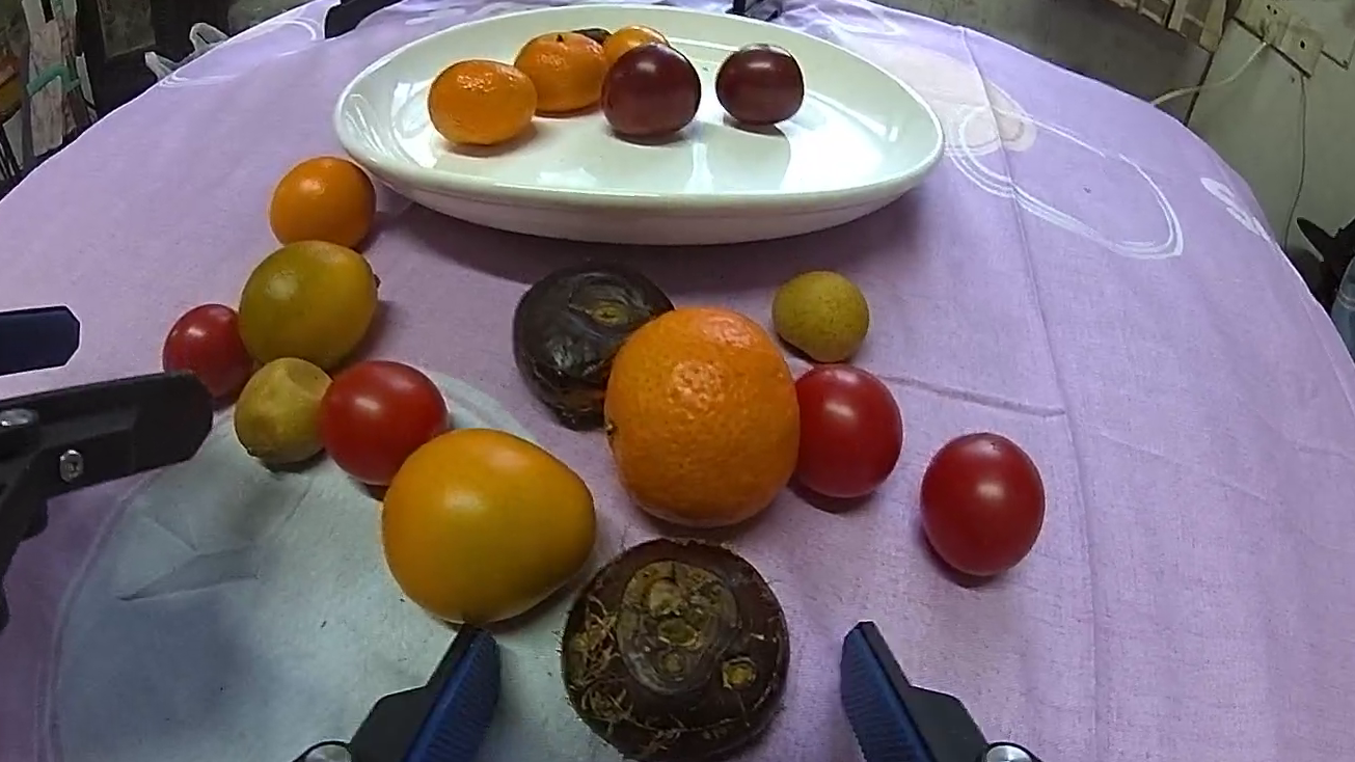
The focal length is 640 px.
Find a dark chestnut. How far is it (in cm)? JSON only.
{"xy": [676, 636], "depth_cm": 10.8}
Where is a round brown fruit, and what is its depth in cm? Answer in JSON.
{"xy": [653, 88], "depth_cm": 21.6}
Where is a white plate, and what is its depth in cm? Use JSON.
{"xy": [861, 140], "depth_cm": 25.2}
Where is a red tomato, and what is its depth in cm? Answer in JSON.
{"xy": [981, 487], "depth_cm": 12.6}
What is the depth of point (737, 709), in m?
0.104
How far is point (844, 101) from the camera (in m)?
0.270
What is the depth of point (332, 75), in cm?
30.1
